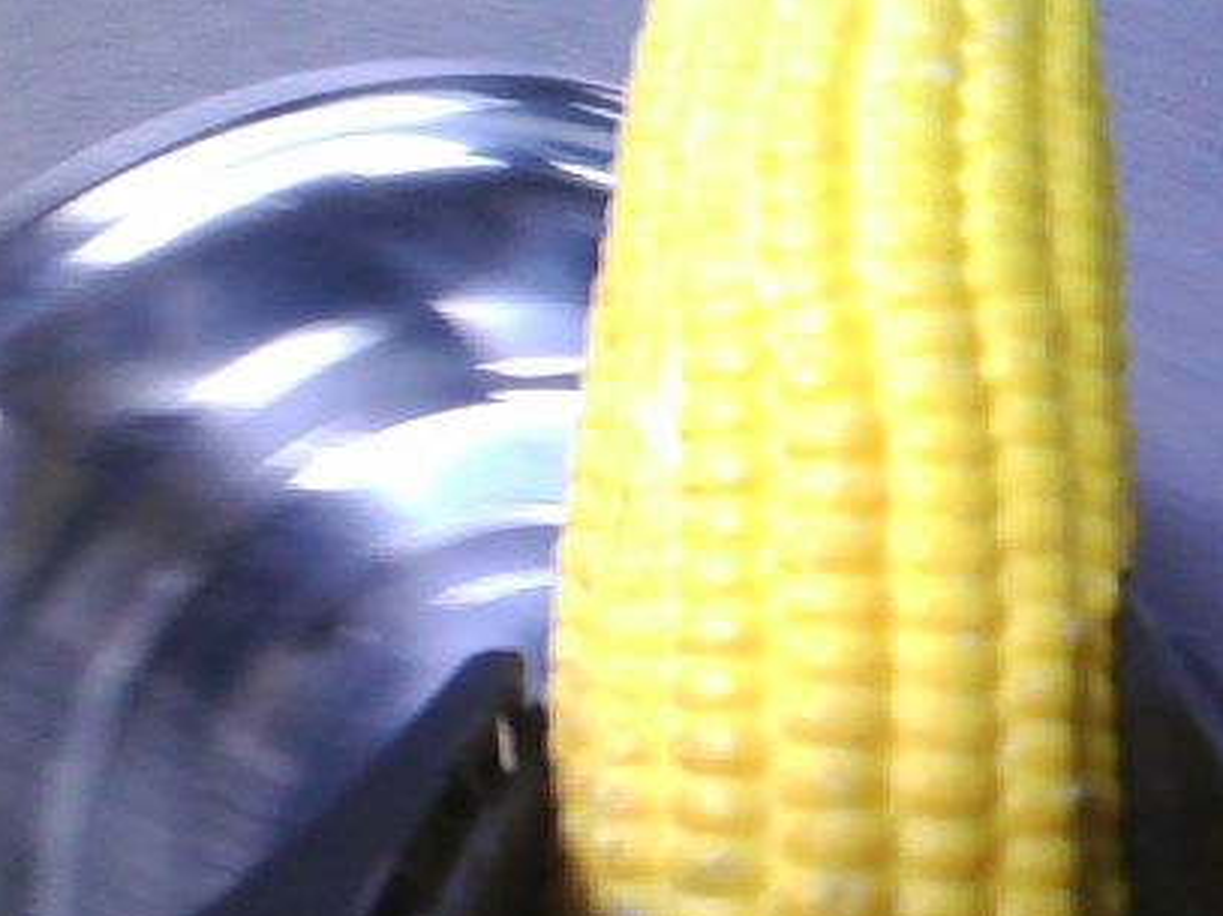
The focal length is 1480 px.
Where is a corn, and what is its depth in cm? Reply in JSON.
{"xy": [845, 545], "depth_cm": 9.0}
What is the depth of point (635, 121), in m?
0.113
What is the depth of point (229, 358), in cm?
32.0
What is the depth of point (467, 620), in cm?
32.4
